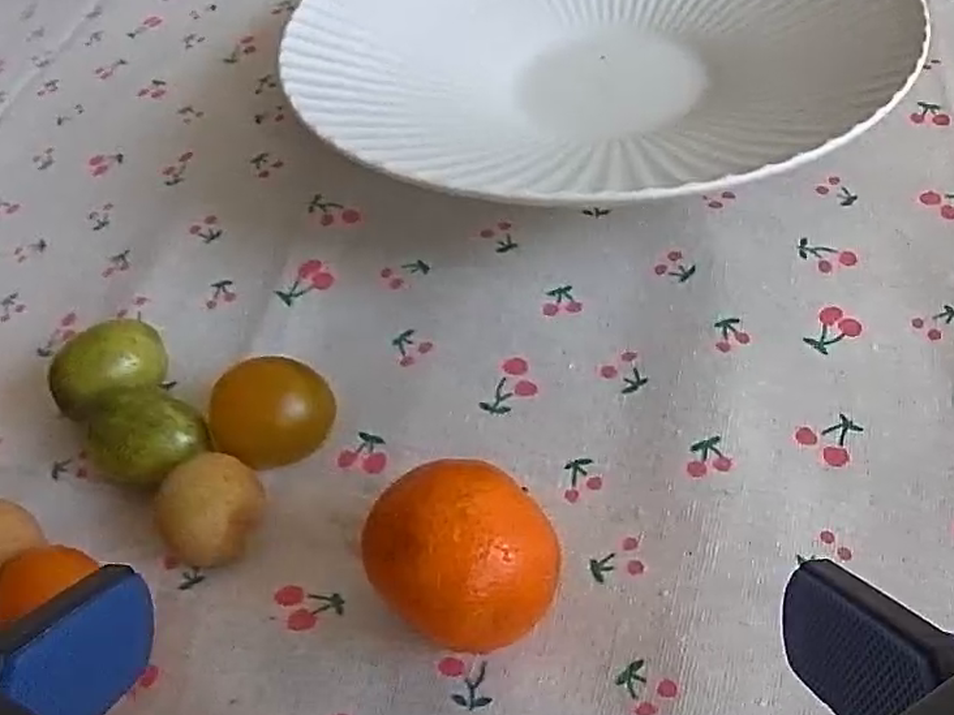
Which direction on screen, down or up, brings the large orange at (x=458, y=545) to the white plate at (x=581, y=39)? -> Up.
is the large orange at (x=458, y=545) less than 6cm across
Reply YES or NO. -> YES.
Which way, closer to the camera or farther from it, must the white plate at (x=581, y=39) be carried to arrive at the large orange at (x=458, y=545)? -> Closer.
